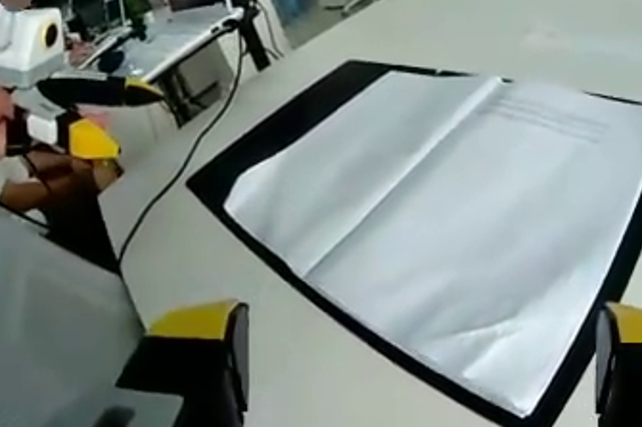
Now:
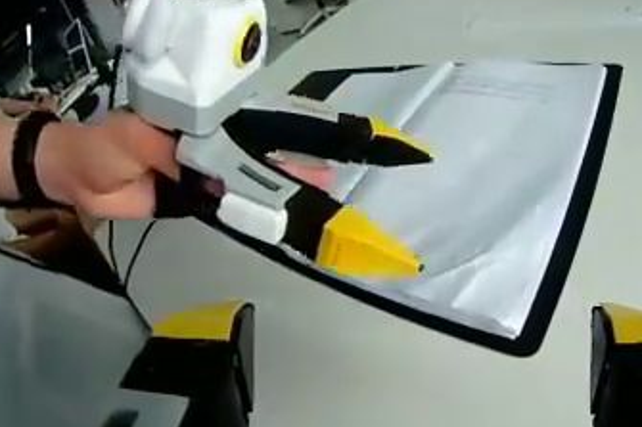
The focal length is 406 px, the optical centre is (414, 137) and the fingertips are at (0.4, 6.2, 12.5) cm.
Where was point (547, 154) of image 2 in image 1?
[591, 205]
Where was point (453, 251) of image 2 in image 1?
[473, 309]
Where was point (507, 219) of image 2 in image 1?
[537, 280]
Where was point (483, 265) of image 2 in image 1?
[505, 333]
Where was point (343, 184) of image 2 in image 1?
[362, 204]
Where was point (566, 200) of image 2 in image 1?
[606, 265]
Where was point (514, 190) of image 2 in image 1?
[550, 245]
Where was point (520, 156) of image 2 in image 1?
[561, 203]
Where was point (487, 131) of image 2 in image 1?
[528, 167]
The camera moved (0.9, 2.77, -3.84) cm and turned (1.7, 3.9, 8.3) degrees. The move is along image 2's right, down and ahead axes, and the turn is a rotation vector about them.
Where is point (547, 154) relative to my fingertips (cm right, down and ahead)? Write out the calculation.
In image 1: (591, 205)
Lens distortion: too large to triangulate
Depth by eye ≈ 31.6 cm
Right of the camera ≈ 10.8 cm
Down from the camera ≈ 1.4 cm
From the fingertips = (right, down, depth) - fingertips = (10.8, 1.4, 31.6) - (0.4, 6.2, 12.5) = (10.4, -4.8, 19.1) cm
Between the fingers? no
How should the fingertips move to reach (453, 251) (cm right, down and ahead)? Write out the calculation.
In image 1: (473, 309)
Lens distortion: too large to triangulate
Depth by eye ≈ 26.4 cm
Right of the camera ≈ 2.6 cm
Down from the camera ≈ 7.7 cm
From the fingertips = (right, down, depth) - fingertips = (2.6, 7.7, 26.4) - (0.4, 6.2, 12.5) = (2.2, 1.5, 13.9) cm
Between the fingers? no
